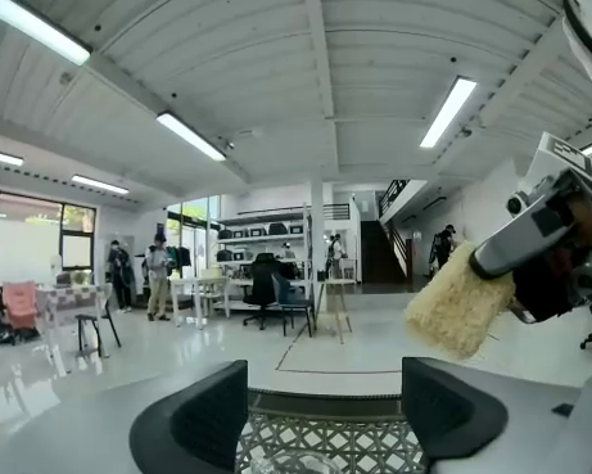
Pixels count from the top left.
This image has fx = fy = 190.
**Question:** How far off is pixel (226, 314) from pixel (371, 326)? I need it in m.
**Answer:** 2.51

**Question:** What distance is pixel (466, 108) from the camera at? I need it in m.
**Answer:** 1.75

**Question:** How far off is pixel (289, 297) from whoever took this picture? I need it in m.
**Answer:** 2.73

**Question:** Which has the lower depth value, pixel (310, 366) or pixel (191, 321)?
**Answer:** pixel (310, 366)

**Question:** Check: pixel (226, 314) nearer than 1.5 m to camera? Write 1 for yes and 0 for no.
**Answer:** 0

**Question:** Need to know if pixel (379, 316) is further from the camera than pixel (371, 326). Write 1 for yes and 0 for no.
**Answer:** 1

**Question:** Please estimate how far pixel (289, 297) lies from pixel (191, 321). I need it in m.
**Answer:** 1.87

